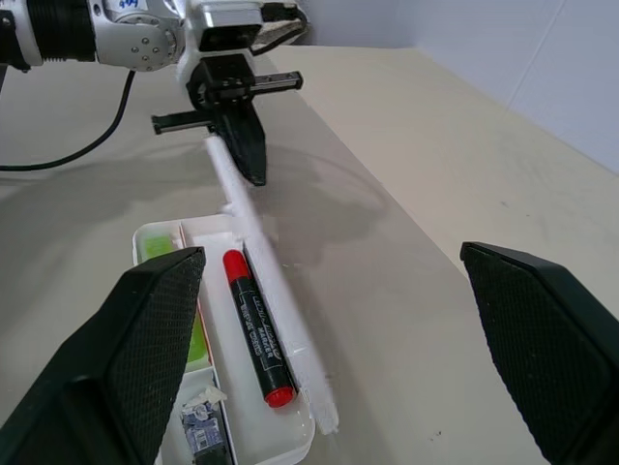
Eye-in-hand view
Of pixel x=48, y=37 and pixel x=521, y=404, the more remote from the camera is pixel x=48, y=37.
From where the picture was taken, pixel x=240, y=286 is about 273mm away.
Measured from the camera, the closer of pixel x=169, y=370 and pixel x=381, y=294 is pixel x=169, y=370.
